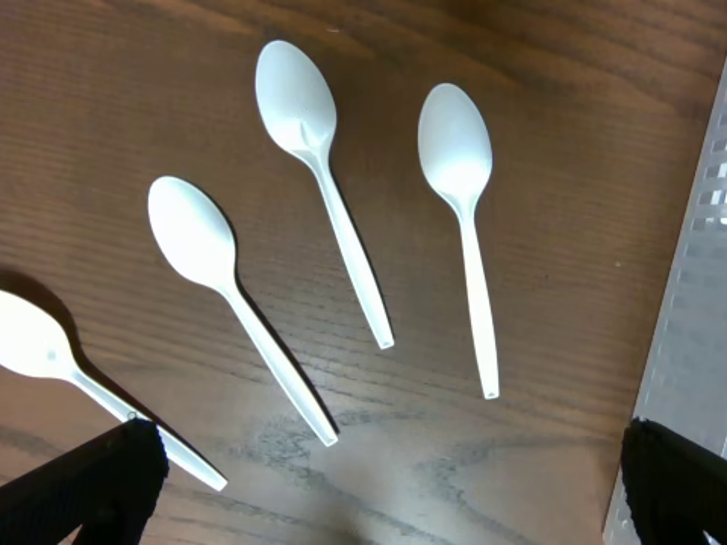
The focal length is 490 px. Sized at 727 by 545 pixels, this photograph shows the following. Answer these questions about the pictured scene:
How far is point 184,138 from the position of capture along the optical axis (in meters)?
0.26

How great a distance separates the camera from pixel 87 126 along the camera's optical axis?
260 millimetres

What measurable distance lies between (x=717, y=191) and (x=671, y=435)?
0.679ft

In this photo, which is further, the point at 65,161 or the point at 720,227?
the point at 65,161

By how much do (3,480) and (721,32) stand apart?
46.1 centimetres

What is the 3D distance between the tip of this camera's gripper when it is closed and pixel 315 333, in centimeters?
17.6

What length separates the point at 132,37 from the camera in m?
0.26

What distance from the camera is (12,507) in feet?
0.20

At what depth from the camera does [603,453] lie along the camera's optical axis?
0.27 metres

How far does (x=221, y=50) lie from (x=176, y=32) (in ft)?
0.08

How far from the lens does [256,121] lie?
10.14 inches

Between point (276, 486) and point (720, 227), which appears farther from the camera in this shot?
point (276, 486)

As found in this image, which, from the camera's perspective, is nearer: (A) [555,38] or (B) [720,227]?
(B) [720,227]

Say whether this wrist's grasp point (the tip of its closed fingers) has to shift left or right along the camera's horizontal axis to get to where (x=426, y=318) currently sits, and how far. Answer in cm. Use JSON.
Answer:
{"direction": "right", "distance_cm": 3.1}

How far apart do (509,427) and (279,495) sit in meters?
0.14

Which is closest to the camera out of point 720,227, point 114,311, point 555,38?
point 720,227

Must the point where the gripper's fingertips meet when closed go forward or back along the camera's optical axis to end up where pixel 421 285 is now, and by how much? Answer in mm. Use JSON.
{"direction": "forward", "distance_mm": 169}

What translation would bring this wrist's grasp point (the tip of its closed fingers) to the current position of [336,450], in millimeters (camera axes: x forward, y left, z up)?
(181, 18, -66)

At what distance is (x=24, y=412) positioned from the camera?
0.914 ft

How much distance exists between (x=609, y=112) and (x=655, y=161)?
36 millimetres

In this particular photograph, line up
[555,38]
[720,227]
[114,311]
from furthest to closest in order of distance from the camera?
[114,311]
[555,38]
[720,227]

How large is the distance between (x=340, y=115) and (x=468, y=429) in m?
0.18

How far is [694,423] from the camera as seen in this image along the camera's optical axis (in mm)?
213

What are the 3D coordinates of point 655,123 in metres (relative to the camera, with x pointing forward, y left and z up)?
(0.252, -0.155, 0.079)

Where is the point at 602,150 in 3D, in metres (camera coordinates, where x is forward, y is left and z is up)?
(0.255, -0.127, 0.065)

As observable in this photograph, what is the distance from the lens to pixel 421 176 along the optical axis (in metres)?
0.26

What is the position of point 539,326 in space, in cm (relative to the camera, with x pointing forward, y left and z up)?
(26.6, -9.7, -3.0)
